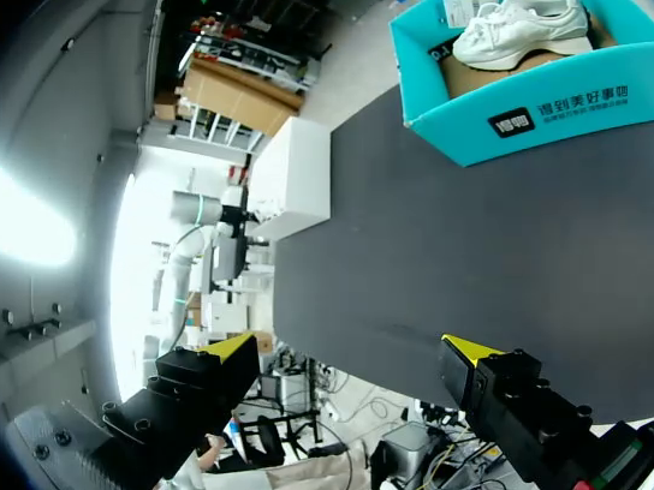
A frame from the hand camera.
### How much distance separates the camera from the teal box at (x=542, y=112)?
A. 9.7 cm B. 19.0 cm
B.

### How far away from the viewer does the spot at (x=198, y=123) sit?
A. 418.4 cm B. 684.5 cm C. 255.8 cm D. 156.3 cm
A.

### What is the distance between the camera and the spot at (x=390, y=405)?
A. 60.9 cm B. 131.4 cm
B.

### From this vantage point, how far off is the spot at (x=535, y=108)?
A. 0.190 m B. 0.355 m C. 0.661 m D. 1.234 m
A.

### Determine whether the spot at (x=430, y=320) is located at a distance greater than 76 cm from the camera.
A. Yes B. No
B.

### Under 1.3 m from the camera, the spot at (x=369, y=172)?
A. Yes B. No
A.

